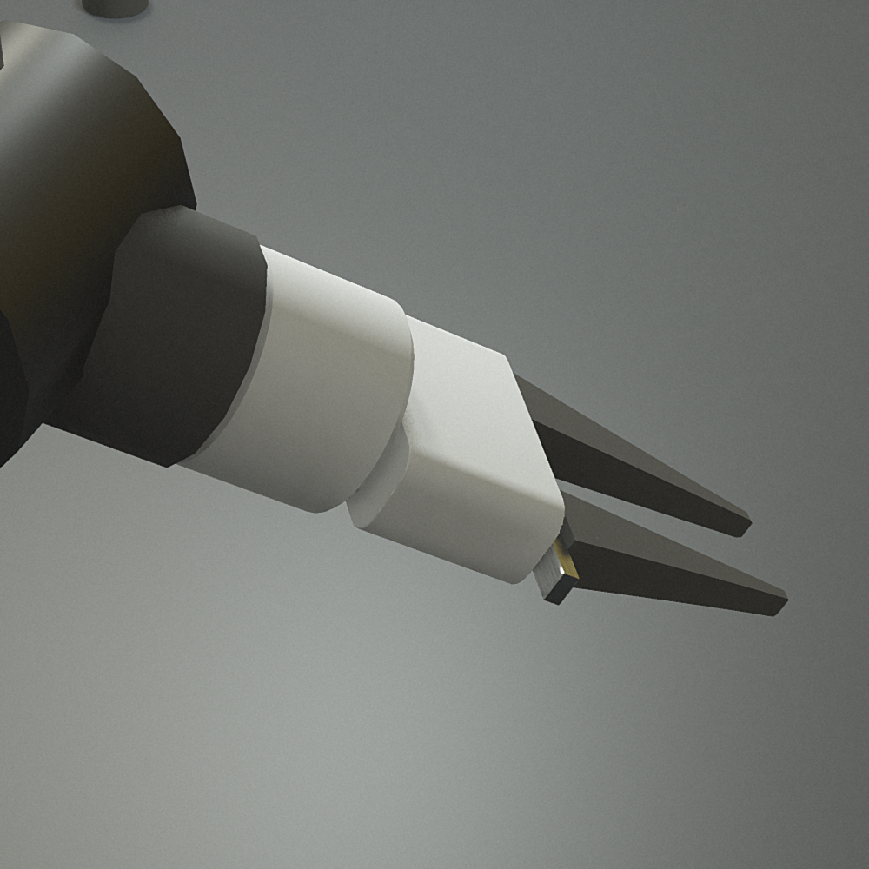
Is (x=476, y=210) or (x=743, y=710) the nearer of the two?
(x=743, y=710)

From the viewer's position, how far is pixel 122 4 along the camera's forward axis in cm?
131.1

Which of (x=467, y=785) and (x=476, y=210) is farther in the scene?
(x=476, y=210)

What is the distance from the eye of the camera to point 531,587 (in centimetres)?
98.8

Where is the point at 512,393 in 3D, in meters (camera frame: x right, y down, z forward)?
(0.022, -0.012, 0.808)

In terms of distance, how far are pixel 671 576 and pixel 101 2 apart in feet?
1.972

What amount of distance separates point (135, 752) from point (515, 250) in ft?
1.093

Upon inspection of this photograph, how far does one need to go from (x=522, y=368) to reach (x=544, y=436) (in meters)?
0.275

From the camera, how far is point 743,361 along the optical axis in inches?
43.55

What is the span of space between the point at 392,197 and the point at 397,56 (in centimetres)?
12.4

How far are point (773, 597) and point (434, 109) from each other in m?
0.478

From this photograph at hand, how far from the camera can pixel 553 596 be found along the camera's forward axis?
76.7 cm

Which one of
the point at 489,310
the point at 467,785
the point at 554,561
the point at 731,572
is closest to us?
the point at 554,561

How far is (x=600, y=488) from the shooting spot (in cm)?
83.9

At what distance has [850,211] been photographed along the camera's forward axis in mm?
1200

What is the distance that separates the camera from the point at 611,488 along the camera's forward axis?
84.0cm

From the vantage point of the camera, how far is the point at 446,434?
76.4 centimetres

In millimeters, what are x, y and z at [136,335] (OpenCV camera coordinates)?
(-74, -25, 714)

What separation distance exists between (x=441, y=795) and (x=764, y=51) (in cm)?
52.3

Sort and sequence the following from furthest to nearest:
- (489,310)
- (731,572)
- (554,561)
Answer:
(489,310)
(731,572)
(554,561)

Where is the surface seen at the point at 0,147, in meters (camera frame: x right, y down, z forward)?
(-0.105, -0.069, 0.692)

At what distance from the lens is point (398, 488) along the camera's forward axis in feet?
2.453
